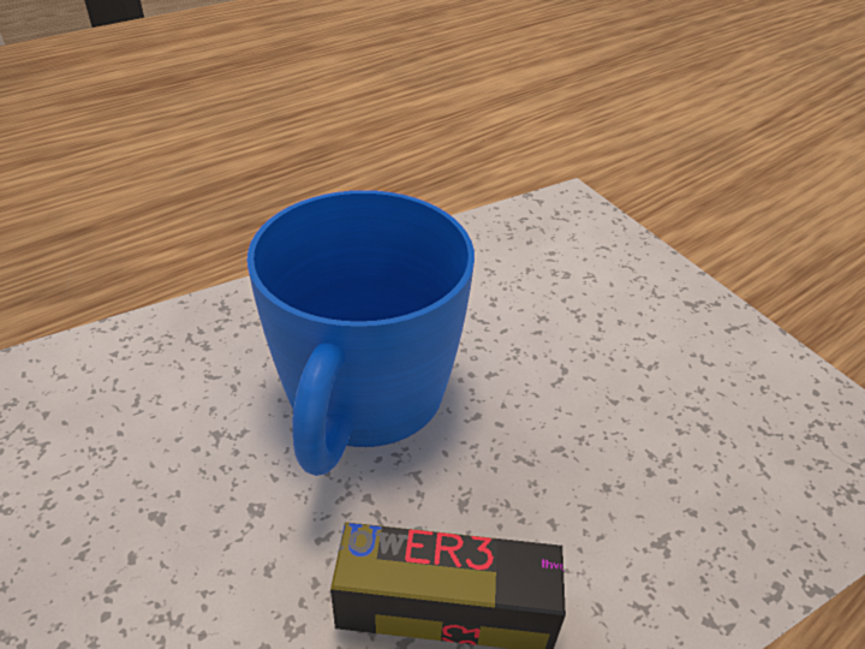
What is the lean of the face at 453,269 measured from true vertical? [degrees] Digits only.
4

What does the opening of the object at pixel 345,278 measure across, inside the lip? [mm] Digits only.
73

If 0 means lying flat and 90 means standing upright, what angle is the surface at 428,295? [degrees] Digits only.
83

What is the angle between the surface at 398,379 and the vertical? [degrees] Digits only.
5

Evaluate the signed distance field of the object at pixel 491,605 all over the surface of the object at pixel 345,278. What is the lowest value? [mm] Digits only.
18

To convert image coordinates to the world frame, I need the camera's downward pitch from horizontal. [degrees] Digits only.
42

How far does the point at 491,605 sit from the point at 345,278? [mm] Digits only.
146

